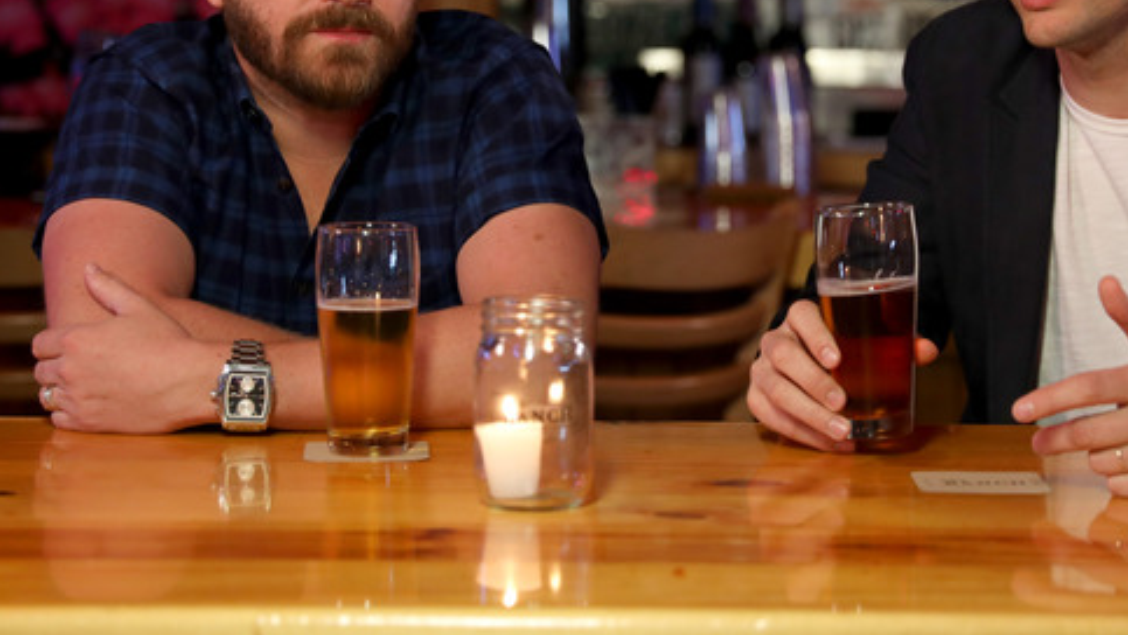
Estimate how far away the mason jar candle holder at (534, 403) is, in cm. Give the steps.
Opposite edges: (535, 296), (531, 510)
Real size ≈ 15.2 cm
Apparent size = √((535 - 531)² + (510 - 296)²) = 214 px
Focal length ≈ 1970 px
Distance from the camera = focal length × real size / apparent size = 1970 × 15.2 / 214 = 139.9 cm
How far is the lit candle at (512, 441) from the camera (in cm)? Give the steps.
Opposite edges: (505, 396), (526, 500)
Real size ≈ 7.4 cm
Apparent size = √((526 - 505)² + (500 - 396)²) = 106 px
Distance from the camera = focal length × real size / apparent size = 1970 × 7.4 / 106 = 137.5 cm
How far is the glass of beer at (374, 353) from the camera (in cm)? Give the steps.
Opposite edges: (368, 221), (368, 455)
Real size ≈ 18.5 cm
Apparent size = 455 - 221 = 234 px
Distance from the camera = focal length × real size / apparent size = 1970 × 18.5 / 234 = 155.7 cm
